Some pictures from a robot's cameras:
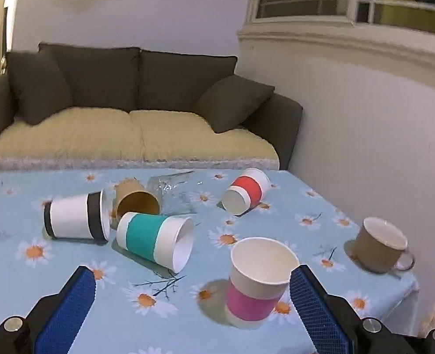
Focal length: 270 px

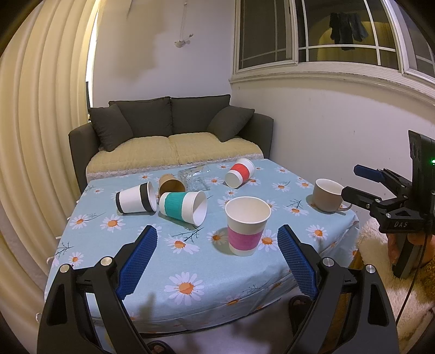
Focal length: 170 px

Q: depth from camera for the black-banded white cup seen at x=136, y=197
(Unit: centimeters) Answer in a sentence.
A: The depth is 34.9 centimetres.
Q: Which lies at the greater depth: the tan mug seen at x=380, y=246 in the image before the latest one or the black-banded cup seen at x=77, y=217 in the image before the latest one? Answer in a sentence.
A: That's the tan mug.
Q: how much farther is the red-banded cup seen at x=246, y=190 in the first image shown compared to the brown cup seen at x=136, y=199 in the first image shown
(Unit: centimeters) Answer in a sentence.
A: I'd say 10.5 centimetres.
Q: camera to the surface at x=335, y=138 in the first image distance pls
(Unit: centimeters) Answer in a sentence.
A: The camera is 99.1 centimetres from the surface at x=335, y=138 in the first image.
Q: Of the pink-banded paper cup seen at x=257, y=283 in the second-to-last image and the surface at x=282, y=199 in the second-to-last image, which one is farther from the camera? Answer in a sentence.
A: The surface at x=282, y=199 in the second-to-last image is deeper.
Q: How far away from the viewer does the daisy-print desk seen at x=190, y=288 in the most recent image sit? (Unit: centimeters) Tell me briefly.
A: Looks like 21.9 centimetres.
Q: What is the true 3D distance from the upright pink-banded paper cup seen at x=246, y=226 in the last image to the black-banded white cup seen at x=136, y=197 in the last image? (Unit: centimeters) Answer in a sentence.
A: The distance is about 25.5 centimetres.
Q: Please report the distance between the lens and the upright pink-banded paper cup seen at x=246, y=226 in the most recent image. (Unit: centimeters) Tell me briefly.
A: Somewhere near 24.0 centimetres.
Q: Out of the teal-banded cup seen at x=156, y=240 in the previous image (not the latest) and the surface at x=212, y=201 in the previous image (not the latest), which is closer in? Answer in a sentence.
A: The teal-banded cup seen at x=156, y=240 in the previous image (not the latest) is nearer the lens.
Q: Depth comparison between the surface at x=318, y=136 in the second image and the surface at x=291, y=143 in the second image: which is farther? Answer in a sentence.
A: The surface at x=291, y=143 in the second image is further away.
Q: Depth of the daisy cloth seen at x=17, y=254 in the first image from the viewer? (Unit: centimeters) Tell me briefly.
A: Estimated at 29.3 centimetres.
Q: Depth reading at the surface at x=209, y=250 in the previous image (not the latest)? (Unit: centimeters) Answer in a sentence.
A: Its depth is about 40.6 centimetres.
